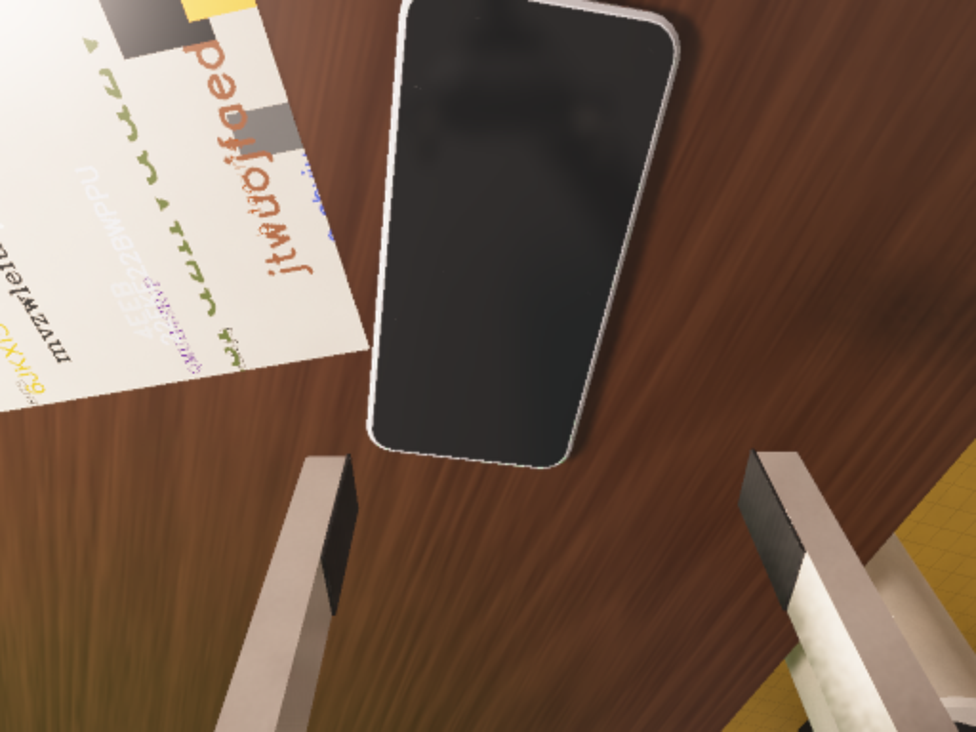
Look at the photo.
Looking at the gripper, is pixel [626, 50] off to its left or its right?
right
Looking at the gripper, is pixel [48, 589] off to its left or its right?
left
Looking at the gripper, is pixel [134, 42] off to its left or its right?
left
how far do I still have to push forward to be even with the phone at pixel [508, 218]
10.6 centimetres
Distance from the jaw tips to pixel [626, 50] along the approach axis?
10.6 centimetres
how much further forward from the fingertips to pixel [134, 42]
11.4 centimetres
